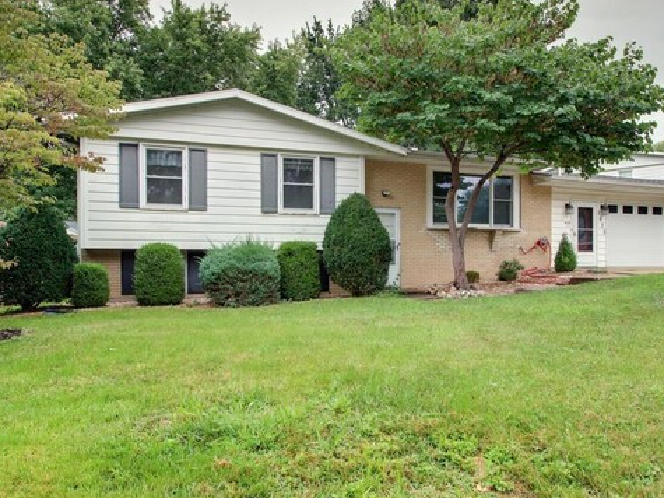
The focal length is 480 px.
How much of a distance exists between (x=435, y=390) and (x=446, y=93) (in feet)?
24.3

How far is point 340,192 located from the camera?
1164 cm

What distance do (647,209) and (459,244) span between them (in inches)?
359

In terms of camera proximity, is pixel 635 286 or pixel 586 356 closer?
pixel 586 356

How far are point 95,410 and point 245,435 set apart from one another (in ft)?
3.95

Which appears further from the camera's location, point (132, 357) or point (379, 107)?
point (379, 107)

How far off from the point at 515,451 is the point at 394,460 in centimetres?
68

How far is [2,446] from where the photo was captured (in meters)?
2.93

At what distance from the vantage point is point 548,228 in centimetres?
1400

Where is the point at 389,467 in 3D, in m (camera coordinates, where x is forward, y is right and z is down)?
(2.55, 0.31, 1.15)

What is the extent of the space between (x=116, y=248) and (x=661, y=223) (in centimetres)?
1666

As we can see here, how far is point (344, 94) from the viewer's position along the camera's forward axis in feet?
36.2

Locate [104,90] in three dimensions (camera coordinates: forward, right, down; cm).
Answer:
(725, -327, -230)

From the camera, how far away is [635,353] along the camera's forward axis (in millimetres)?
4370

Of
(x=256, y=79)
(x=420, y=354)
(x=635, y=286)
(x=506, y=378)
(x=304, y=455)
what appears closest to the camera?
(x=304, y=455)

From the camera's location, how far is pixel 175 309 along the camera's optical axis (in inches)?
350

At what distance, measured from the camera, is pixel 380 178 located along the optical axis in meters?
12.3

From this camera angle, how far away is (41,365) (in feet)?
15.6

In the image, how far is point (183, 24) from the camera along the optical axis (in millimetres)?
21681

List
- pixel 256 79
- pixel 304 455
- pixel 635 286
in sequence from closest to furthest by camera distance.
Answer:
pixel 304 455, pixel 635 286, pixel 256 79

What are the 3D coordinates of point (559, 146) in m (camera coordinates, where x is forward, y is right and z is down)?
(9.56, 4.67, -2.11)

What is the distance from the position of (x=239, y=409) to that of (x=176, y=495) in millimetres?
1005

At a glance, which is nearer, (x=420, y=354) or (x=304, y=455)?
(x=304, y=455)
